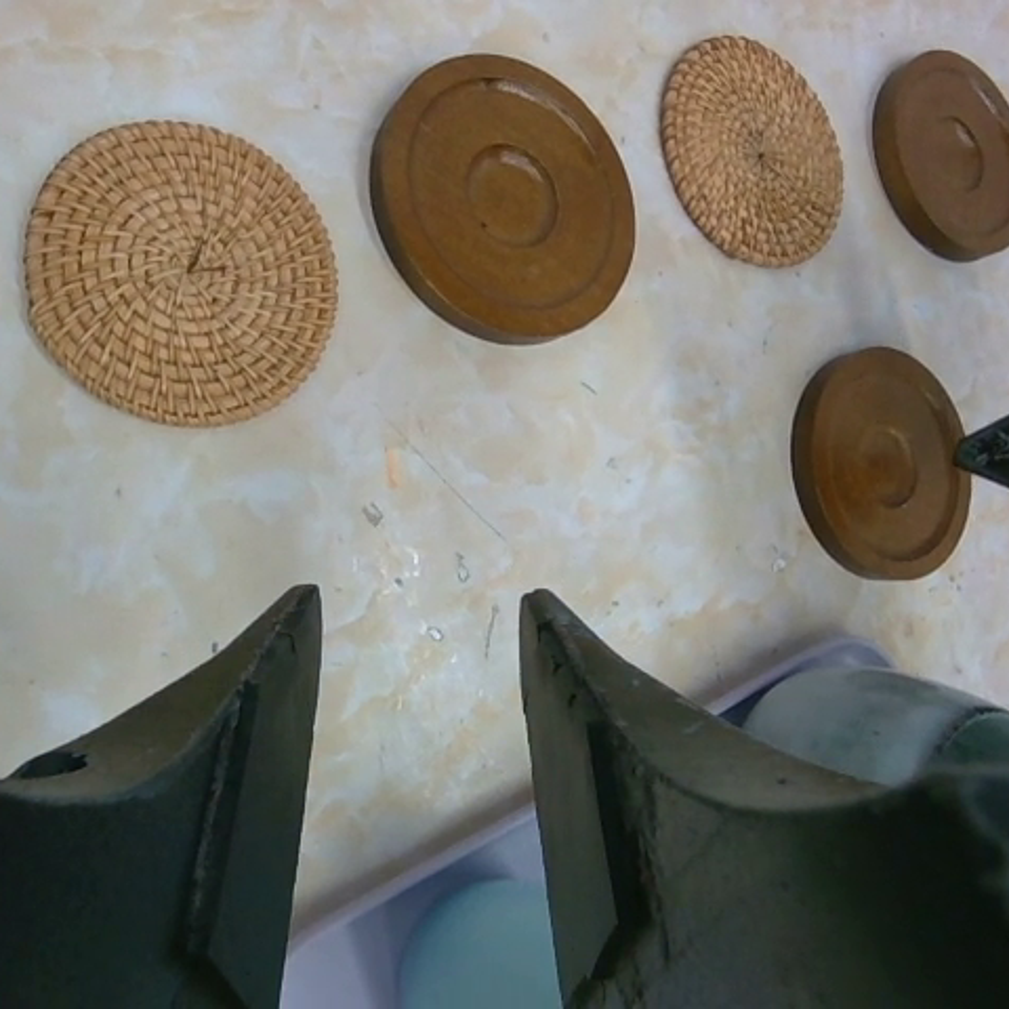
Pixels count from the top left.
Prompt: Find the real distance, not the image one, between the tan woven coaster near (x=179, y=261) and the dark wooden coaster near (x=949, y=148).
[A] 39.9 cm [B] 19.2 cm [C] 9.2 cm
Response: A

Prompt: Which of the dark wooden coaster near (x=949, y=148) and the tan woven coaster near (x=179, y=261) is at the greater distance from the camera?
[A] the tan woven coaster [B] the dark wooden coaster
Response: B

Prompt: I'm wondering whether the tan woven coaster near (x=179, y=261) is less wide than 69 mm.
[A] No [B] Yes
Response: A

